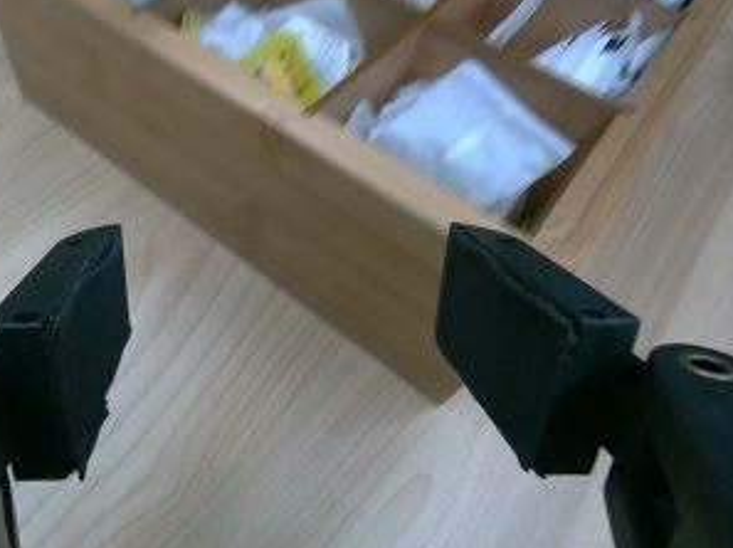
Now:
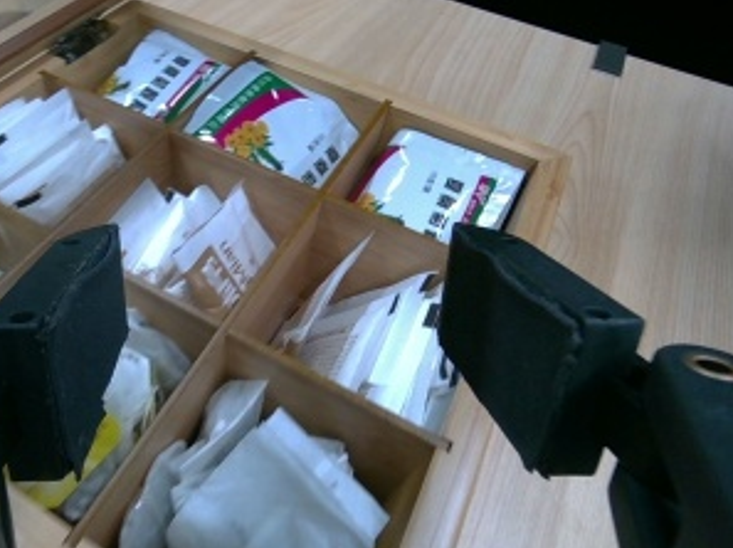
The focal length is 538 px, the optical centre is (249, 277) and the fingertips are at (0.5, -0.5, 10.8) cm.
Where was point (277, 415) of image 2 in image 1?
[475, 63]
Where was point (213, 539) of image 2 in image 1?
[416, 146]
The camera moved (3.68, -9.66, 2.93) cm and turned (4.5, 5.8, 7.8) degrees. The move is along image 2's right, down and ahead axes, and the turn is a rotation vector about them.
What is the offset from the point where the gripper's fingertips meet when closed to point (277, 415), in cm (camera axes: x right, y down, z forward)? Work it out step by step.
In image 1: (475, 63)
Lens distortion: small
With the camera's turn undone = (475, 63) rotated by (-4.5, -5.8, -7.8) degrees = (382, 94)
Disparity in y = 94 - 415 = -321 px
Pixels from centre = 94 - 277 = -183 px
Depth = (focal length · move down - pixels from centre · move ahead) / disparity = (538 · (-9.66) - (-183) · 2.93) / (-321) = (-5197.08 - (-536.19)) / (-321) = -4660.89 / (-321) = 14.5 cm
Right of the camera = (x - centre x) · depth / focal length = (277 - 249) · 14.5 / 538 = 0.8 cm
Down from the camera = (y - centre y) · depth / focal length = (415 - 277) · 14.5 / 538 = 3.7 cm
From the fingertips = (right, down, depth) - fingertips = (0.8, 3.7, 14.5) - (0.5, -0.5, 10.8) = (0.3, 4.2, 3.7) cm
Between the fingers? no
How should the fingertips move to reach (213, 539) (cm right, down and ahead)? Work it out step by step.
In image 1: (416, 146)
Lens distortion: small
With the camera's turn undone = (416, 146) rotated by (-4.5, -5.8, -7.8) degrees = (340, 176)
Disparity in y = 176 - 539 = -363 px
Pixels from centre = 176 - 277 = -101 px
Depth = (focal length · move down - pixels from centre · move ahead) / disparity = (538 · (-9.66) - (-101) · 2.93) / (-363) = (-5197.08 - (-295.93)) / (-363) = -4901.15 / (-363) = 13.5 cm
Right of the camera = (x - centre x) · depth / focal length = (213 - 249) · 13.5 / 538 = -0.9 cm
Down from the camera = (y - centre y) · depth / focal length = (539 - 277) · 13.5 / 538 = 6.6 cm
From the fingertips = (right, down, depth) - fingertips = (-0.9, 6.6, 13.5) - (0.5, -0.5, 10.8) = (-1.4, 7.1, 2.7) cm
Between the fingers? no
